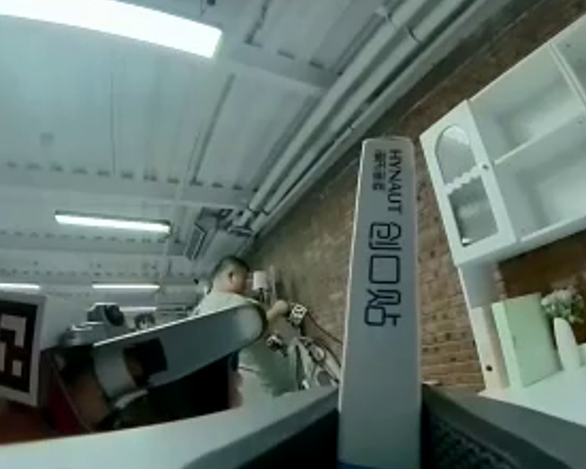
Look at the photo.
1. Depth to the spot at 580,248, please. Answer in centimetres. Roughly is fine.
About 93 centimetres from the camera.
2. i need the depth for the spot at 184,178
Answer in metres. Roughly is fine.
Approximately 3.46 metres.
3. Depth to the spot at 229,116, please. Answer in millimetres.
2755 millimetres from the camera.
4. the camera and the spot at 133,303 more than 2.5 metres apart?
yes
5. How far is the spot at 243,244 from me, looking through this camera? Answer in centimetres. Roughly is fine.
I'd estimate 464 centimetres.
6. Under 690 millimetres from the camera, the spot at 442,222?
no
